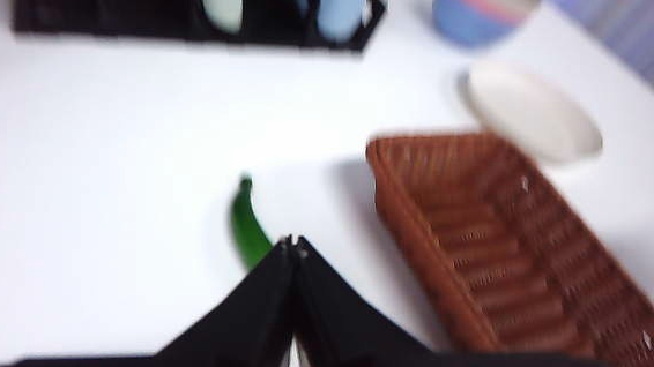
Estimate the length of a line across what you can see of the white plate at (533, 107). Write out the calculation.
Real span ≈ 19.6 cm
Opposite edges: (466, 72), (597, 155)
Span in pixels = √((597 − 466)² + (155 − 72)²) = 155 px
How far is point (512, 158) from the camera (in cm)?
51.4
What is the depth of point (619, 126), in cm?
82.8
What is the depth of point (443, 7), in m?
0.792
